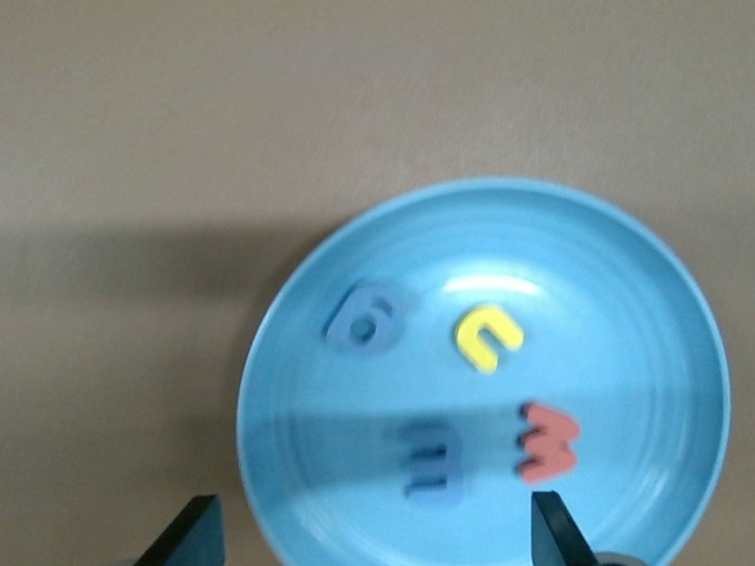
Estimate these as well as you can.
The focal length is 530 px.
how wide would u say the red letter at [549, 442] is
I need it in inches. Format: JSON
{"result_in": 0.9}
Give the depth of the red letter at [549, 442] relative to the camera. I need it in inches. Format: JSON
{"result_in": 8.8}
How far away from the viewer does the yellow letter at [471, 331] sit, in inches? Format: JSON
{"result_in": 8.4}
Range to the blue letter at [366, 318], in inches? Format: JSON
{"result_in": 8.5}
